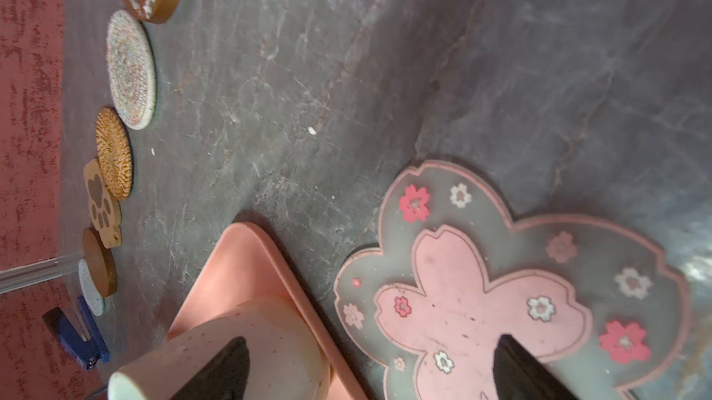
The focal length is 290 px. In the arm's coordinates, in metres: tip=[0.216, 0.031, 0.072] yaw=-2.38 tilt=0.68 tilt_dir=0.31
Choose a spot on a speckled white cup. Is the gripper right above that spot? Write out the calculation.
Speckled white cup: at (282, 341)
Where the gripper would land: (436, 279)
Error right in the picture ~ -0.075 m
Error up in the picture ~ -0.043 m
Picture right, in the arm's axes = (cos(yaw), sin(yaw)) = (cos(-2.38), sin(-2.38)) = (-0.724, -0.690)
Picture up, in the arm's axes = (-sin(yaw), cos(yaw)) = (0.690, -0.724)
Move = error right * picture right + error up * picture up = -0.075 * (-0.724, -0.690) + (-0.043) * (0.690, -0.724) = (0.025, 0.083) m
Target = tip + move = (0.216, 0.031) + (0.025, 0.083) = (0.241, 0.114) m
Distance to move = sqrt(0.025**2 + 0.083**2) = 0.087 m
Lined up (within 0.02 m)? 0.087 >= 0.02, so no
